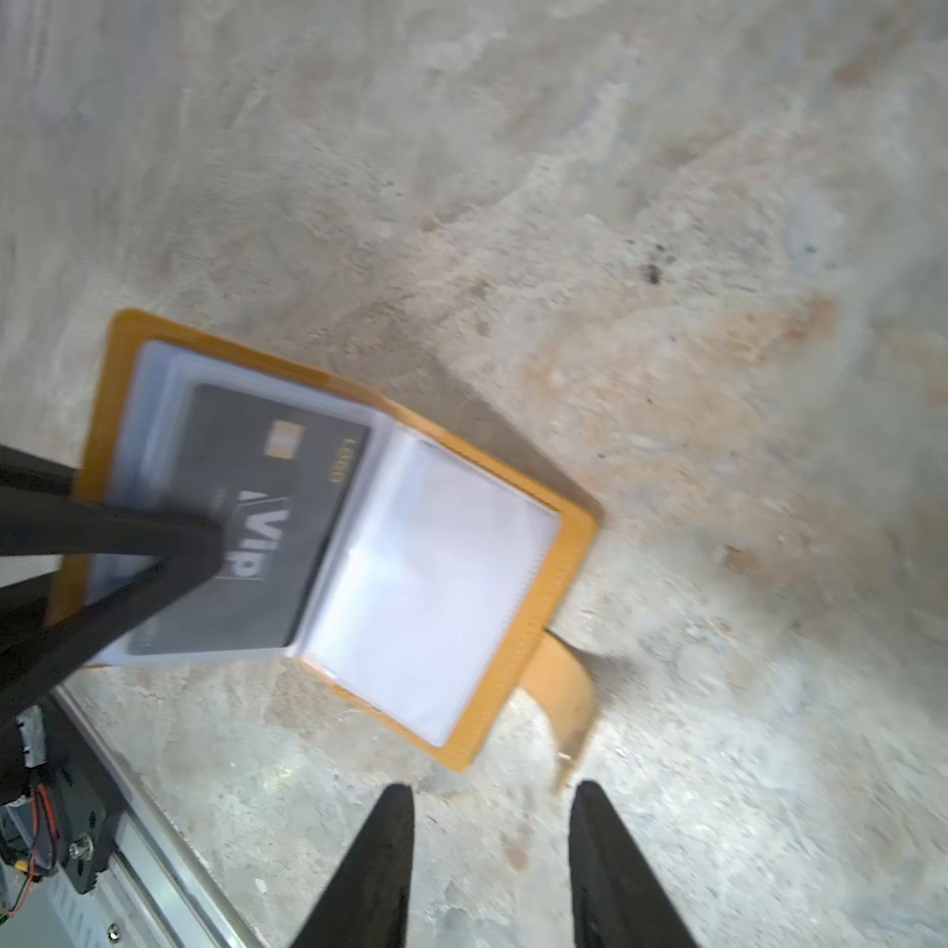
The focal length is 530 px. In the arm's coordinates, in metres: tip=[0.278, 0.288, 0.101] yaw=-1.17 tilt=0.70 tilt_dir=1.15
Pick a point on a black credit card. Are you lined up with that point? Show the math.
Black credit card: pixel (277, 507)
Going straight down, the gripper lands at: (626, 675)
Offset right in the image ≈ -0.103 m
Offset up in the image ≈ 0.050 m
Image right, in the arm's axes = (cos(yaw), sin(yaw)) = (cos(-1.17), sin(-1.17)) = (0.390, -0.921)
Image up, in the arm's axes = (-sin(yaw), cos(yaw)) = (0.921, 0.390)
Move = offset right × image right + offset up × image up = -0.103 × (0.390, -0.921) + 0.050 × (0.921, 0.390) = (0.006, 0.114) m
Goal = tip + move = (0.278, 0.288) + (0.006, 0.114) = (0.284, 0.402) m
Distance to move = √(0.006² + 0.114²) = 0.114 m
Lined up (within 0.02 m)? 0.114 ≥ 0.02, so no
